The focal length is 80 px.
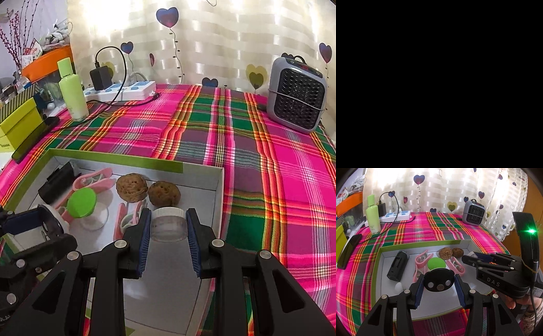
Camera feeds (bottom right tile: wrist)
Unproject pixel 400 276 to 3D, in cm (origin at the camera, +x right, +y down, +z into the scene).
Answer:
(-7.4, 3.9, 13.8)

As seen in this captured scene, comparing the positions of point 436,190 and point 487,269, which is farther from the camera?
point 436,190

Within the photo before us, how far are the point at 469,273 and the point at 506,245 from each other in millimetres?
971

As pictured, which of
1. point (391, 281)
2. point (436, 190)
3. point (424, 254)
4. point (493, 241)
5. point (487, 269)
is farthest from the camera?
point (436, 190)

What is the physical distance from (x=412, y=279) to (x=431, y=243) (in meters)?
0.09

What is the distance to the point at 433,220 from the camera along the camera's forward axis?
0.34m

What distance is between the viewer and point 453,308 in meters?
0.12

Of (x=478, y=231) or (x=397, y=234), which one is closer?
(x=397, y=234)

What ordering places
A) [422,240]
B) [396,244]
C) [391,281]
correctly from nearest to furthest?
[391,281] → [396,244] → [422,240]

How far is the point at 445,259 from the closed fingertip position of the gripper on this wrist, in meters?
0.06

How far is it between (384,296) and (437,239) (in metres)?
0.21

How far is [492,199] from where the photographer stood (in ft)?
1.23

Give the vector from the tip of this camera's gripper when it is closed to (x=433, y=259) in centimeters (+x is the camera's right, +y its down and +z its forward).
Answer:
(-1.0, -2.7, 1.8)

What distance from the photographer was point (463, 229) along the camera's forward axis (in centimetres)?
33.1

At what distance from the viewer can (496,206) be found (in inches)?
17.68

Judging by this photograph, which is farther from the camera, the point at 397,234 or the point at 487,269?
the point at 397,234

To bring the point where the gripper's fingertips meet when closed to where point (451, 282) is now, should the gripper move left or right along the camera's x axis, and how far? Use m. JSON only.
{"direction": "right", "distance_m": 0.019}

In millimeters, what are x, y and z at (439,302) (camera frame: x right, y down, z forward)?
(0, 83, 124)

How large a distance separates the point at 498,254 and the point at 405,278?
0.21 meters

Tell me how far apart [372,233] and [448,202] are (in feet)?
1.55

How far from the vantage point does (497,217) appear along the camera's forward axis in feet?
2.00

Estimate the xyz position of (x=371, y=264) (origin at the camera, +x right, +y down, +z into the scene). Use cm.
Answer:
(-16.8, 2.2, 14.5)

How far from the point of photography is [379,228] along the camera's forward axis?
0.755 feet

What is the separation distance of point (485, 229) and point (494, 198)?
0.34 m

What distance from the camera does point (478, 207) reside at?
0.30 m

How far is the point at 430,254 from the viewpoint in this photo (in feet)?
0.64

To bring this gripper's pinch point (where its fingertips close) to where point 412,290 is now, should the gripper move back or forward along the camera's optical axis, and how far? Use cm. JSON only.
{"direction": "back", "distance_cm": 5.2}
